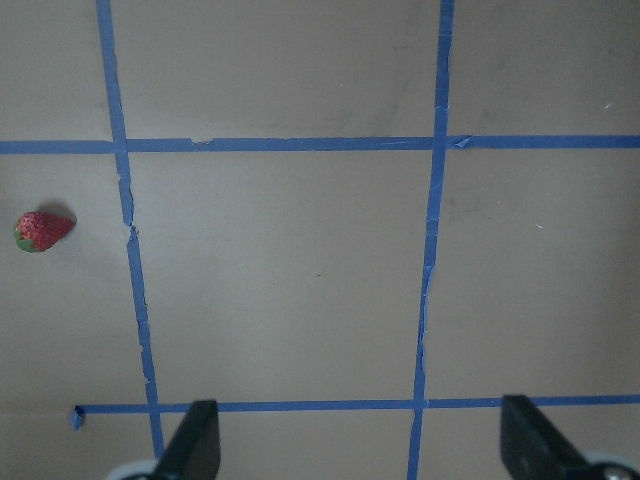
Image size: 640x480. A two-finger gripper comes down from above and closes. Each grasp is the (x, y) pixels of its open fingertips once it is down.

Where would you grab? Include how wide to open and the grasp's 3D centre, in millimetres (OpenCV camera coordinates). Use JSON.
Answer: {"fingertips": [[24, 198], [64, 256]], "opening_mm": 52, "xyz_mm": [-216, -11, 363]}

